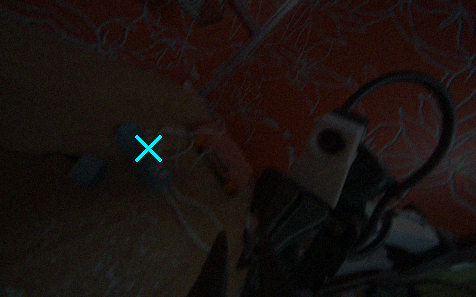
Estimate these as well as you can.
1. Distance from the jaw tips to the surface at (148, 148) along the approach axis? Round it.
10 inches
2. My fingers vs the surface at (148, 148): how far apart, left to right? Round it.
Left: 8 inches
